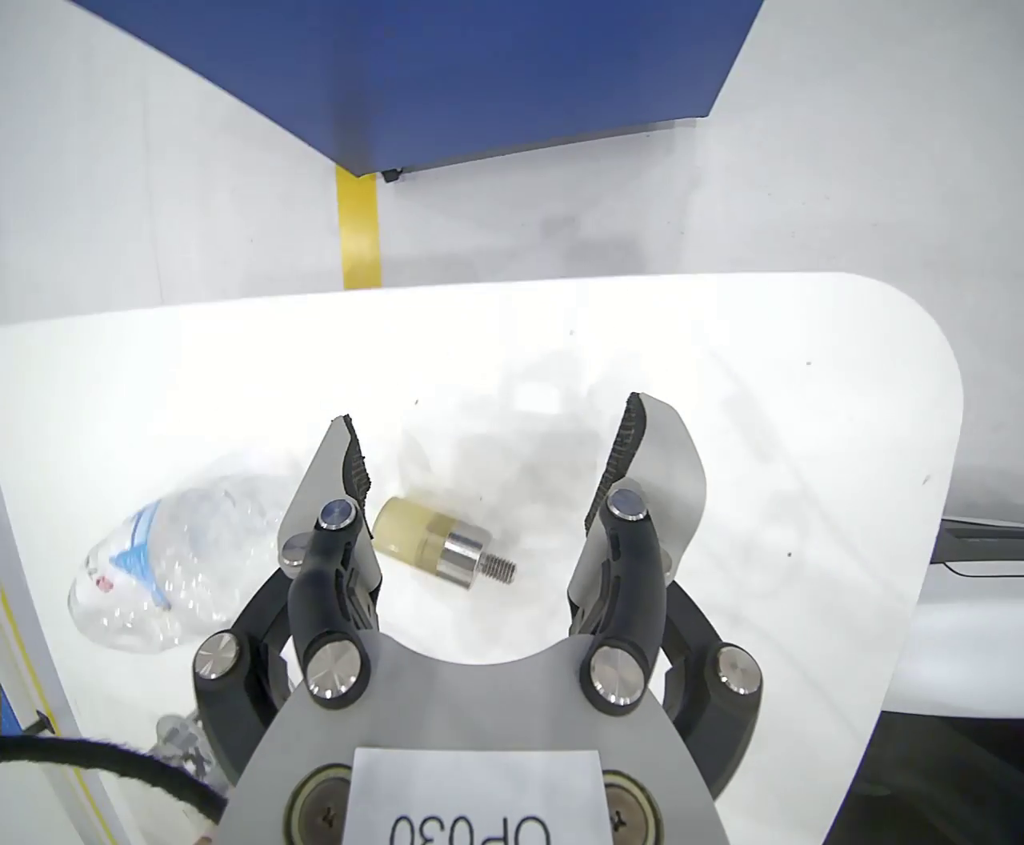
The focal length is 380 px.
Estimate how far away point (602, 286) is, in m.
0.131
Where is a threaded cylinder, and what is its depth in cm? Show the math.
Location: (437, 545)
Endpoints: (377, 517), (515, 575)
Size in the image = √((515 − 377)² + (575 − 517)²) = 150 px
Real size ≈ 6.2 cm
Depth = focal length × real size / size in the image = 380 × 6.2 / 150 = 15.7 cm
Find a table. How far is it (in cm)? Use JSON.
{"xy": [719, 360], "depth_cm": 12.4}
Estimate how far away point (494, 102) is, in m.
0.503
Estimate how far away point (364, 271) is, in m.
0.804
